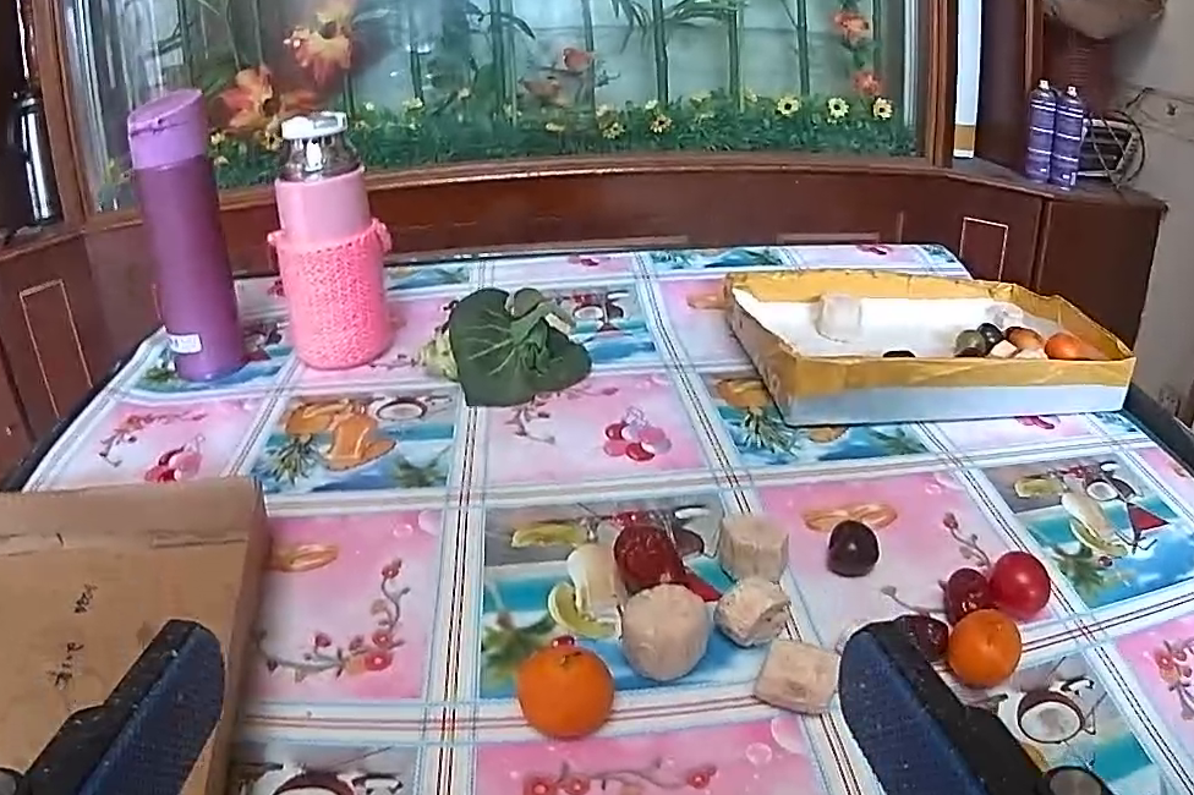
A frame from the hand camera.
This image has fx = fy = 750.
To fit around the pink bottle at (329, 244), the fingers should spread 3.2 inches.
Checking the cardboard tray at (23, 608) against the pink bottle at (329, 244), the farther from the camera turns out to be the pink bottle.
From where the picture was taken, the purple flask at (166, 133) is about 18.5 inches away.
